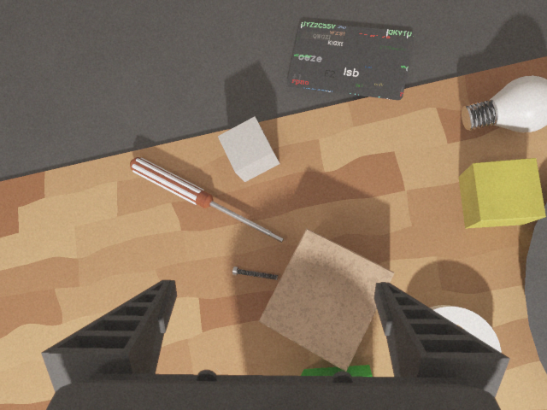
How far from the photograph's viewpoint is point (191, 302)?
0.309 metres

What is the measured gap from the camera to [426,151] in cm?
30.0

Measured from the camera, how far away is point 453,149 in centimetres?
29.7

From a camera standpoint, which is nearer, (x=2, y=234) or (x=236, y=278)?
(x=236, y=278)

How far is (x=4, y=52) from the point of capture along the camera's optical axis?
0.379 m

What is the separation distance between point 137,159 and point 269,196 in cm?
10.5

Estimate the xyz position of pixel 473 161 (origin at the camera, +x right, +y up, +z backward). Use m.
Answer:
(0.136, 0.030, -0.293)

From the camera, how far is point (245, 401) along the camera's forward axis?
98mm

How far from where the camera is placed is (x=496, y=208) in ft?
0.827

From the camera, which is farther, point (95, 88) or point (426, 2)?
point (95, 88)

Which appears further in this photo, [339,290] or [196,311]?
[196,311]

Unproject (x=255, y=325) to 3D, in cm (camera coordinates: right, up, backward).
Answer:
(-1.3, -8.3, -29.8)

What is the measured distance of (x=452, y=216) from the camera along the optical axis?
28.9 cm

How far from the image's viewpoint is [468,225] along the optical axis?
0.277 m

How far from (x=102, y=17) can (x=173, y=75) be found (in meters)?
0.089

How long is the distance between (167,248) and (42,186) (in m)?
0.121

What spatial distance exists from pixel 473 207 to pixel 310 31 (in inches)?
6.98
